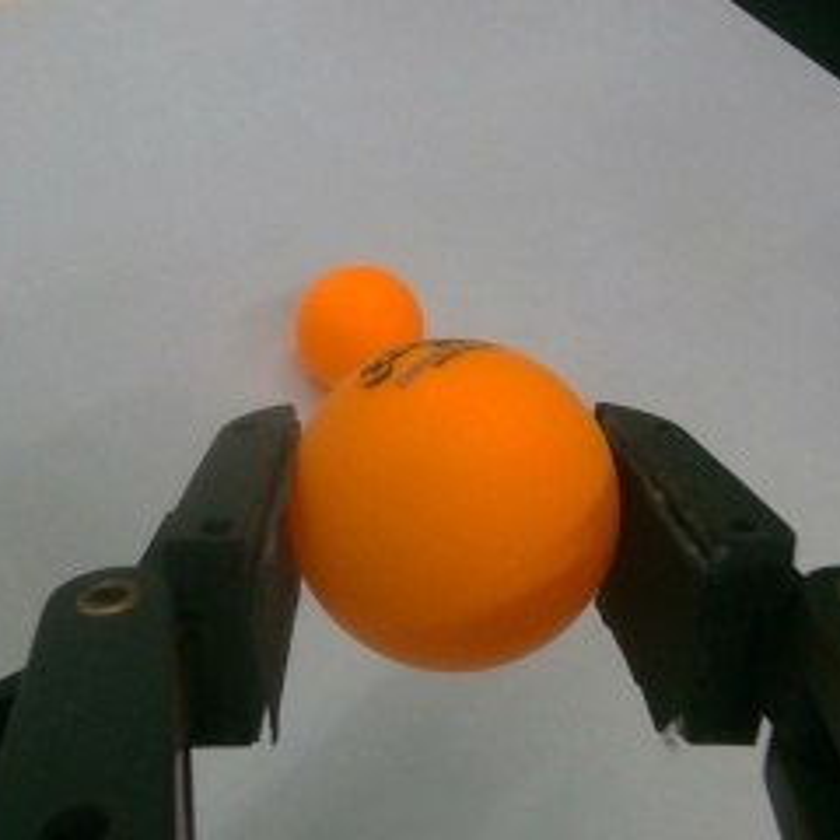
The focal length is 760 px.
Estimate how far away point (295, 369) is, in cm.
24.7
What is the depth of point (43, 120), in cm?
27.9
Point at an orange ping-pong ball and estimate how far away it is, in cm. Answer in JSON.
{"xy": [453, 505], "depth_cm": 7.1}
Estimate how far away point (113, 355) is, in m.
0.232
